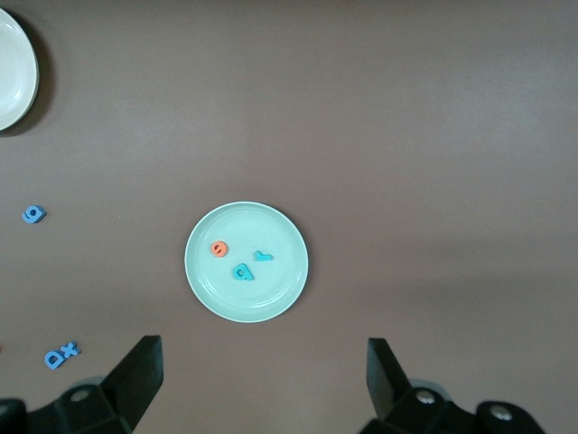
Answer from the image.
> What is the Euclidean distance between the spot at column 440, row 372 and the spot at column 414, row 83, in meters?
Around 0.482 meters.
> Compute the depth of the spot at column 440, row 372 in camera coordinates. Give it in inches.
Estimated at 23.5 inches.
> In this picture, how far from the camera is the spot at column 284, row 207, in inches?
It's about 22.5 inches away.
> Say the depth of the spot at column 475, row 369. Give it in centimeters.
59.3 centimeters or so.
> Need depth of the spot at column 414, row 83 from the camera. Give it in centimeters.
Somewhere near 53.8 centimeters.
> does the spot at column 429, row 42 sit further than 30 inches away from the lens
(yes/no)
no
